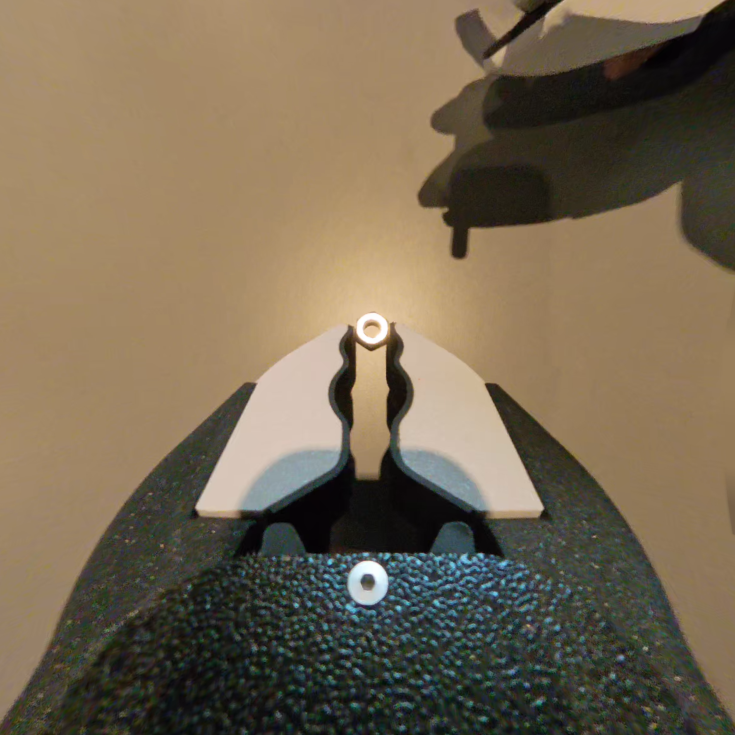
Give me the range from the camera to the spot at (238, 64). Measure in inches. About 6.5 in.
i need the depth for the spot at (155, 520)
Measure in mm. About 63 mm.
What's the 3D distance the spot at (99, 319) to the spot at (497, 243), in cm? About 18.1 cm.
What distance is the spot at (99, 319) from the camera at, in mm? About 147 mm.
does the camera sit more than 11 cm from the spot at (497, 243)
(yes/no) Yes.
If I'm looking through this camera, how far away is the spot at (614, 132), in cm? About 15.9 cm.
